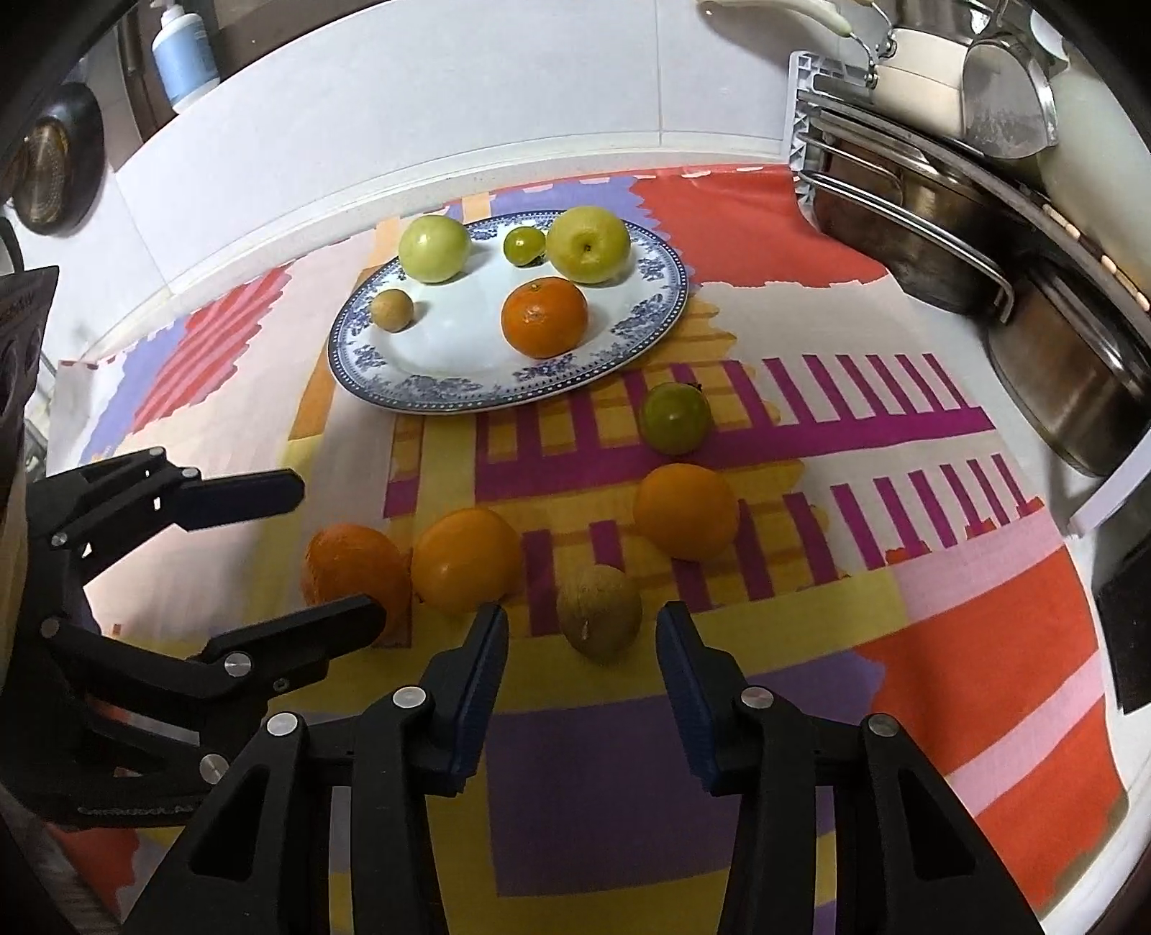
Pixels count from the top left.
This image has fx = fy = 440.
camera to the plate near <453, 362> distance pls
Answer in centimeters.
21.8 cm
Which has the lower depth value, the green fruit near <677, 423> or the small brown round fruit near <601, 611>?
the small brown round fruit
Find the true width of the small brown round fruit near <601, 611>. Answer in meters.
0.026 m
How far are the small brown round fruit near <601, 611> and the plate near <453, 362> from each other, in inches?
6.2 in
